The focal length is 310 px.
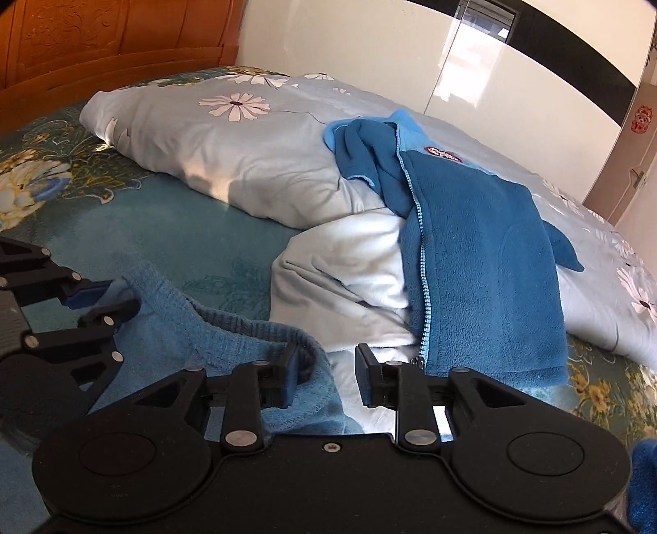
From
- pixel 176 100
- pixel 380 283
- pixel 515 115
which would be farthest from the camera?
pixel 515 115

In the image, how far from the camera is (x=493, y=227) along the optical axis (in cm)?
27.9

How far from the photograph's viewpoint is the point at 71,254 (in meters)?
0.219

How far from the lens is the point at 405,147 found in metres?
0.375

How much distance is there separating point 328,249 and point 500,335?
170 millimetres

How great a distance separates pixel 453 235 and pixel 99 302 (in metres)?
0.294

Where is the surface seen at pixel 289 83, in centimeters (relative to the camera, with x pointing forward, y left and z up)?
(71.3, 12.0, 52.1)

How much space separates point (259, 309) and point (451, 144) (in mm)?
744

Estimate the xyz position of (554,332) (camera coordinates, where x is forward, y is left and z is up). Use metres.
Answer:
(0.238, -0.216, -0.057)

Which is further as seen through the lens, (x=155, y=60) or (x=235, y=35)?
(x=235, y=35)

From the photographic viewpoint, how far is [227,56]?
1056mm

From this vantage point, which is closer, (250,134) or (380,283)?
(380,283)

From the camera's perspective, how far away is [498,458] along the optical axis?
4.5 centimetres

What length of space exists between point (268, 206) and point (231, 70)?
1.039 meters

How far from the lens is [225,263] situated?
10.84 inches

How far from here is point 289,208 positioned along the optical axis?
13.16 inches

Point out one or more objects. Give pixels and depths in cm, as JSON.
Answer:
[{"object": "dark blue zipped fleece jacket", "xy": [485, 263], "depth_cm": 25.6}, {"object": "white garment", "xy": [349, 263], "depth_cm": 26.6}]

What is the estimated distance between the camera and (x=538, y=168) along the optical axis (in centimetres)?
127.5
